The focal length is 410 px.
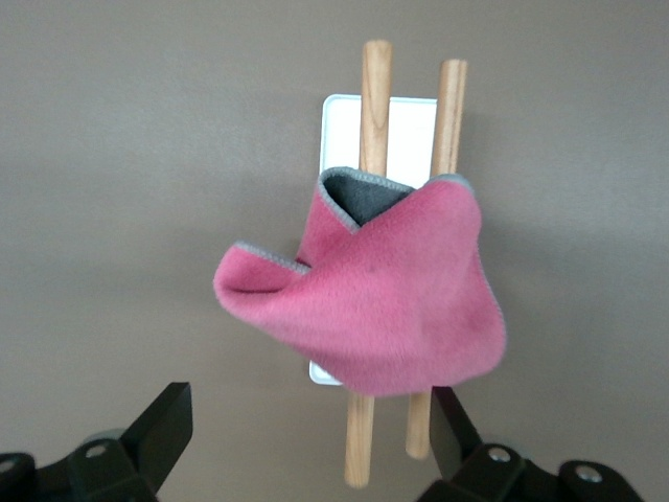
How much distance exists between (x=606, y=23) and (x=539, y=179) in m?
0.125

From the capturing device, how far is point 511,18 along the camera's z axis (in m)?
0.311

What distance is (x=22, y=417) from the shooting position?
14.68 inches

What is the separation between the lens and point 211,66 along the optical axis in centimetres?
32.1

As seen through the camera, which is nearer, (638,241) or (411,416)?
(411,416)

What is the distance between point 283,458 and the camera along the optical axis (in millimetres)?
375

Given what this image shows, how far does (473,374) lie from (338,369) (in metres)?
0.085

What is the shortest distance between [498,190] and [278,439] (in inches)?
11.54

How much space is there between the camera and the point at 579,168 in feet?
1.075

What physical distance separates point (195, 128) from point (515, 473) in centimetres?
32.1

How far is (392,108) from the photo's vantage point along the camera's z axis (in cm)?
31.8

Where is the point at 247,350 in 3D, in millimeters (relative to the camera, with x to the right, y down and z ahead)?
(-80, 84, 359)

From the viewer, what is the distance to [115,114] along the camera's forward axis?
329mm

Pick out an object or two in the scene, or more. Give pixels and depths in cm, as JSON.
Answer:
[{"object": "raspberry-pink cloth", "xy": [387, 303], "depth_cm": 19.9}, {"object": "flat white tray", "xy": [414, 124], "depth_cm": 32.1}]

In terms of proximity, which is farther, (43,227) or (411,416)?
(43,227)

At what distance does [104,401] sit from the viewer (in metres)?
0.369

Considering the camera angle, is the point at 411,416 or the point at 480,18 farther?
the point at 480,18

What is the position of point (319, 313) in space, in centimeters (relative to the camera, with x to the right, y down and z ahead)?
(-0.9, 2.8, 19.9)
